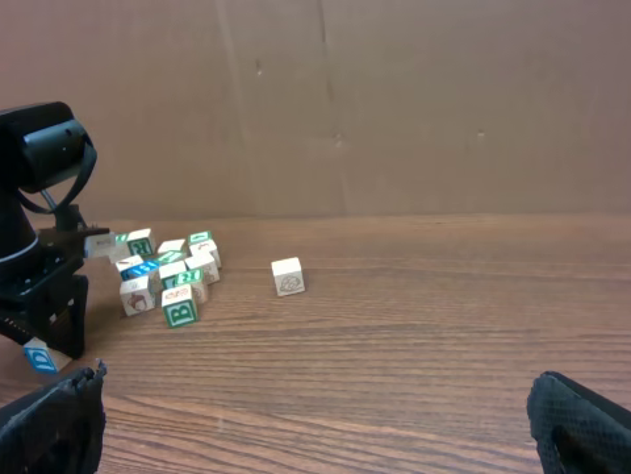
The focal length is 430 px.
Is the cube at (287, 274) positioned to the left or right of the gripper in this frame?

Left, that's it.

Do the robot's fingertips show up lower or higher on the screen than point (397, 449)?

The robot's fingertips are higher in the image.

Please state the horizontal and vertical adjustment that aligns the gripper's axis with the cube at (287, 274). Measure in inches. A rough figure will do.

Go 2 inches to the left and 6 inches down.

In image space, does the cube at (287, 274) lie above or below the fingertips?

The cube at (287, 274) appears above the fingertips in the image.

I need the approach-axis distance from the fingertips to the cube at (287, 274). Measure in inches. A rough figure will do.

Close to 13 inches.

